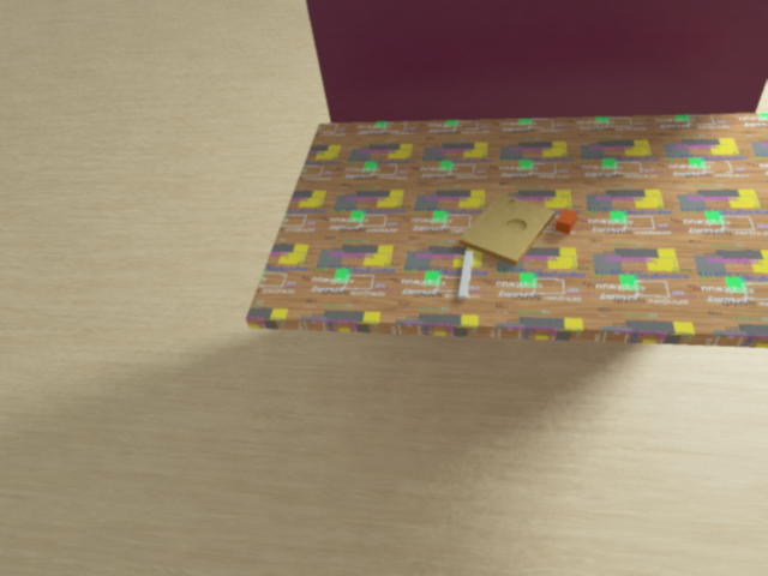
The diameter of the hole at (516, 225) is 39 millimetres.
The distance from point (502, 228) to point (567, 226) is 118 millimetres.
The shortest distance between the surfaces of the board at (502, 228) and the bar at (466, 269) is 12 millimetres.
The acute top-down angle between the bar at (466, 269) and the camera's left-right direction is 79°.
